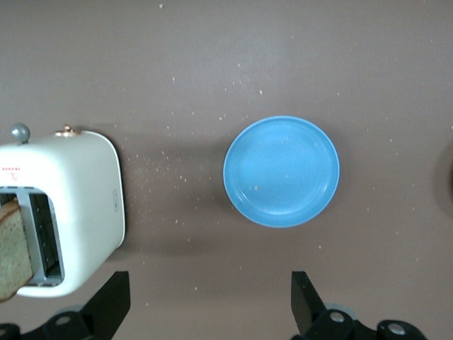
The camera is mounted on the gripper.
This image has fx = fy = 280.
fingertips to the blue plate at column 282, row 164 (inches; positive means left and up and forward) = -4.1, +1.9, +12.9
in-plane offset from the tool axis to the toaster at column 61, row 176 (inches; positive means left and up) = +8.1, +1.6
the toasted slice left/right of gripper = left
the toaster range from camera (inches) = 13.8
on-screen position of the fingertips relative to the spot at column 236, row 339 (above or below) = above
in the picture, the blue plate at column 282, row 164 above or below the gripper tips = above
